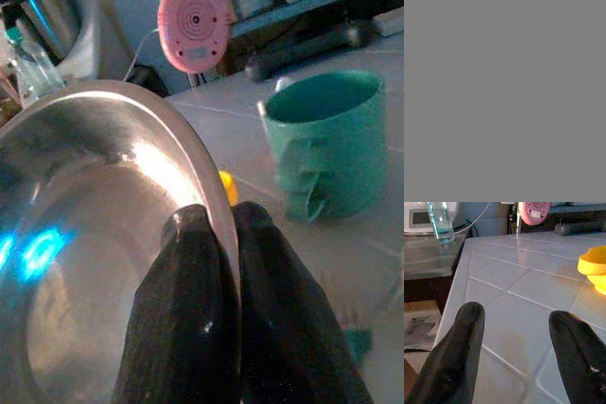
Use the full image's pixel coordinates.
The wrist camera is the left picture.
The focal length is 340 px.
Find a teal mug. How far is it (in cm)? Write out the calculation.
Location: (326, 151)
Edges: (270, 153), (386, 137)
Apparent span = sqrt((386 - 270)**2 + (153 - 137)**2) = 117 px
Physical span ~ 7.6 cm
Distance from the camera = focal length * physical span / apparent span = 340 * 7.6 / 117 = 22.1 cm
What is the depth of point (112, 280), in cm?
13.7
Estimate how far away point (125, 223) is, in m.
0.143
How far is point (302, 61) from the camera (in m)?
0.541
